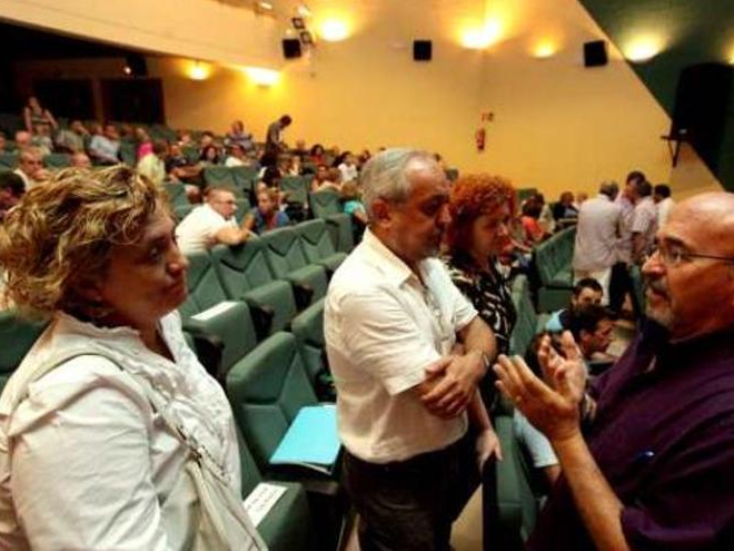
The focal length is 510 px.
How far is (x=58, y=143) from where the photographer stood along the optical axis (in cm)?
750

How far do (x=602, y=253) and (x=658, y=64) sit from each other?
577 centimetres

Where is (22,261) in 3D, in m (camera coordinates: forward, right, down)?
(0.77, -0.50, -0.02)

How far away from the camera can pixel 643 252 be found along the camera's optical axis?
4.98 metres

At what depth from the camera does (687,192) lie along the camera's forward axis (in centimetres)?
838

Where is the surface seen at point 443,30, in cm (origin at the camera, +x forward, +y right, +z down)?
(1041, 157, -501)

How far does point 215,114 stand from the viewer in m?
12.4

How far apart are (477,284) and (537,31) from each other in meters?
9.72

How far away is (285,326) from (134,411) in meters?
2.11

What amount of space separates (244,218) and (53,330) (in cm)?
473

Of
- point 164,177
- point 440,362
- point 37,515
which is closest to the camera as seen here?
point 37,515

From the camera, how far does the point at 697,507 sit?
0.80 metres

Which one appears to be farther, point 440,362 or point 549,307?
point 549,307

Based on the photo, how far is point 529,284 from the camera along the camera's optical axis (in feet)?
15.2

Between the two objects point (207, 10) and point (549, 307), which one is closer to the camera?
point (549, 307)

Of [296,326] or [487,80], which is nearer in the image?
[296,326]

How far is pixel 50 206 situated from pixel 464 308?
1.03 metres

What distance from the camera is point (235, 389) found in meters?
1.65

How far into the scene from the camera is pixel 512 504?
1356 millimetres

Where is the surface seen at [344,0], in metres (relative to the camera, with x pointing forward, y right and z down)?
(10.72, -0.47, -5.74)

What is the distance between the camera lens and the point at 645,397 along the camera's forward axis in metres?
0.98

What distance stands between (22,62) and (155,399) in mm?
16076

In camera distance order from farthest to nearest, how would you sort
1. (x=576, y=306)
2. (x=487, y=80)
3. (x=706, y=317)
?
1. (x=487, y=80)
2. (x=576, y=306)
3. (x=706, y=317)
